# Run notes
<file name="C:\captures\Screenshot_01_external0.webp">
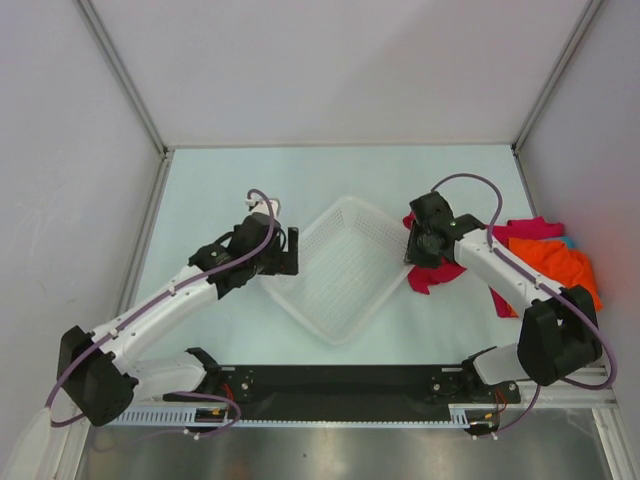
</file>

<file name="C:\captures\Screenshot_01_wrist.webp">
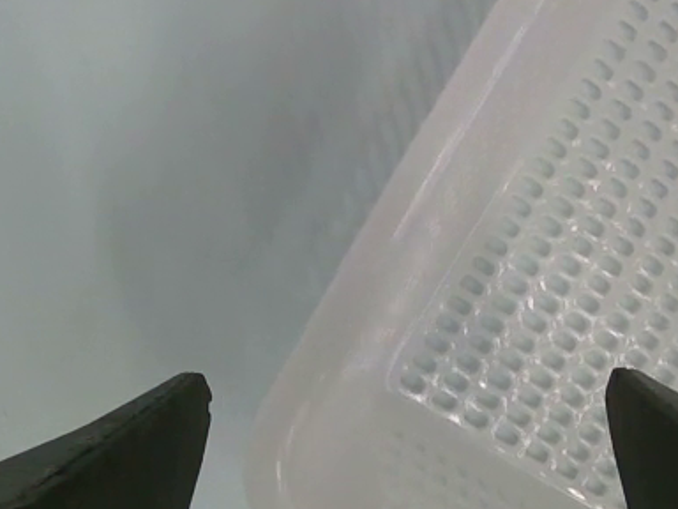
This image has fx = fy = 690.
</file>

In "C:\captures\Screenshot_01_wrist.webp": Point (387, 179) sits 11.2 inches from the camera.
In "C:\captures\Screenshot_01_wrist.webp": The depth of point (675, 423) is 4.2 inches.
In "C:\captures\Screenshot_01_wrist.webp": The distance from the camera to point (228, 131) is 11.2 inches.
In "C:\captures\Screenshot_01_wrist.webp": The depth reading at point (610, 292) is 11.3 inches.
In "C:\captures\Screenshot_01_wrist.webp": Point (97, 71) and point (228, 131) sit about 2.1 inches from each other.
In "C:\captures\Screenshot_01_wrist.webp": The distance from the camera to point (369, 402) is 11.3 inches.
